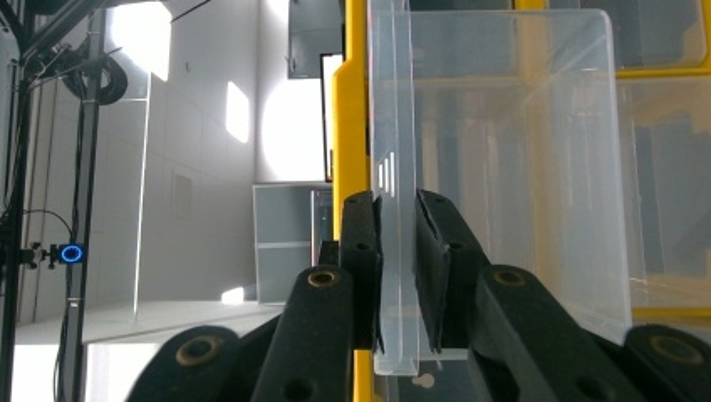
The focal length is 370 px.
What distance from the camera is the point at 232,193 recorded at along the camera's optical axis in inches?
139.05

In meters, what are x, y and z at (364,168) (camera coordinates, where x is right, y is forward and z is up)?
(0.004, 0.184, 0.017)

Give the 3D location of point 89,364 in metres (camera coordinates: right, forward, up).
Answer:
(-0.963, 1.303, -0.590)

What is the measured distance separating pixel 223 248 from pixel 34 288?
160.6 centimetres

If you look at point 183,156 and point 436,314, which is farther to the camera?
point 183,156

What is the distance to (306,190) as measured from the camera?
75.10 inches

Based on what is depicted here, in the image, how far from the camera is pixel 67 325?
4.222ft

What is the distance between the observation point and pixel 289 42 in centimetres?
406.7

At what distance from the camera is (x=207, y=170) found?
3.174 m

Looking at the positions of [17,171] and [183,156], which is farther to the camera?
[183,156]

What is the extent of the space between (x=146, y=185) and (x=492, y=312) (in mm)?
2827

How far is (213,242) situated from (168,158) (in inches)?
32.91

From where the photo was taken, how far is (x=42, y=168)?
1749mm

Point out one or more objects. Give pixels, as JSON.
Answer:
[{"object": "clear drawer", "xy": [518, 168]}]

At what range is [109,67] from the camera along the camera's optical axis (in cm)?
146.2

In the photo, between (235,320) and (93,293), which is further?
(93,293)

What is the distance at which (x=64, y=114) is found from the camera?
1863 mm

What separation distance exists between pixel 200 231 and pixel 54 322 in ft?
4.436
